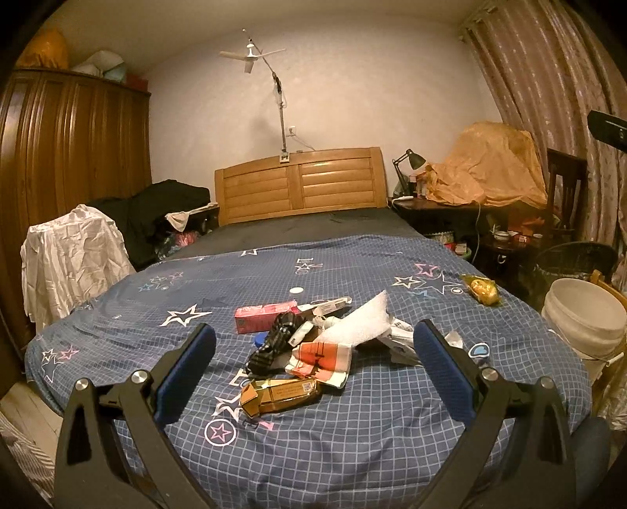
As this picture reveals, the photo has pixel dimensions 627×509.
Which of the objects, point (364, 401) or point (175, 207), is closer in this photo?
point (364, 401)

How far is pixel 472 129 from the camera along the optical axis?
4.763ft

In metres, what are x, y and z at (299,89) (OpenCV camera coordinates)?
(-0.148, -1.487, 1.728)

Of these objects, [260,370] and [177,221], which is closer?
[260,370]

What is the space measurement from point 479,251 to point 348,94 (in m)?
1.628

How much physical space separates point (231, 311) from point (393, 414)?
44.2cm

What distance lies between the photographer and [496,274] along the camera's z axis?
1157 millimetres

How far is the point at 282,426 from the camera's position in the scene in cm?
23.0

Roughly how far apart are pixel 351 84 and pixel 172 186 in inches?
72.69

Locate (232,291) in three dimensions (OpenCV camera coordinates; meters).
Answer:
(-0.246, 0.095, 0.680)

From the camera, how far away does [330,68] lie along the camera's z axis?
1645 mm

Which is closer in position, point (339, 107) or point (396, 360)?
point (396, 360)

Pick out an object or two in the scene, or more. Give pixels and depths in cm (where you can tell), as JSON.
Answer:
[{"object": "blue star-print bedspread", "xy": [353, 431], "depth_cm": 21.5}, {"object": "wardrobe", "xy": [59, 157]}, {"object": "wooden headboard", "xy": [300, 184], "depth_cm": 193.3}, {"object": "cluttered desk", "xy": [471, 208], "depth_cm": 119.3}, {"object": "pink box", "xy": [265, 315], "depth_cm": 45.3}, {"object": "yellow wrapper", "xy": [482, 290], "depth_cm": 40.9}]

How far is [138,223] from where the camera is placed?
143.4 cm

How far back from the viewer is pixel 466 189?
52.69 inches

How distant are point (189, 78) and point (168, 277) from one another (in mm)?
2203

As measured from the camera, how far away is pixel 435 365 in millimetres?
85

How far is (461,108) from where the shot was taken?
5.307 feet
